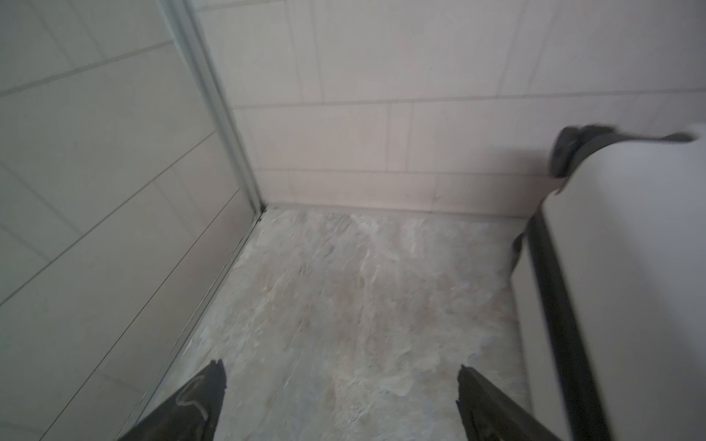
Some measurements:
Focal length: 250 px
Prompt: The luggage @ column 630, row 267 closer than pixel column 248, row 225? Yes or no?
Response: Yes.

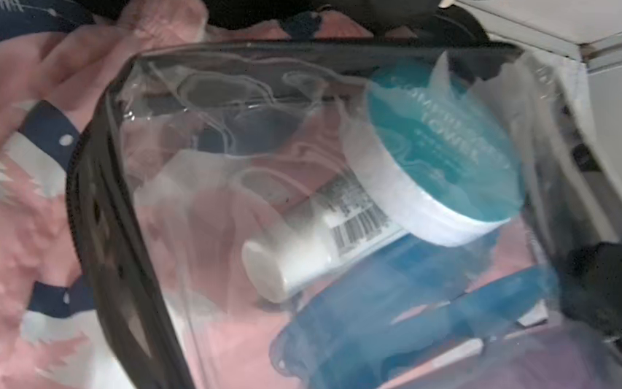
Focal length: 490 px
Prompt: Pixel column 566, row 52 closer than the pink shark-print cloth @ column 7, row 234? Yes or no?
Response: No.

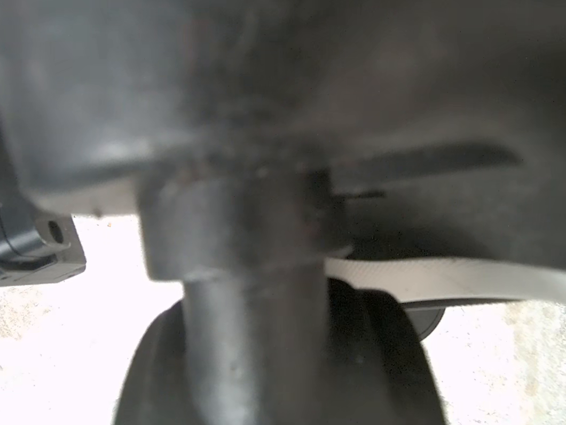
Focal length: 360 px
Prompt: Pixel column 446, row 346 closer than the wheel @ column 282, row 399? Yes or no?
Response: No.

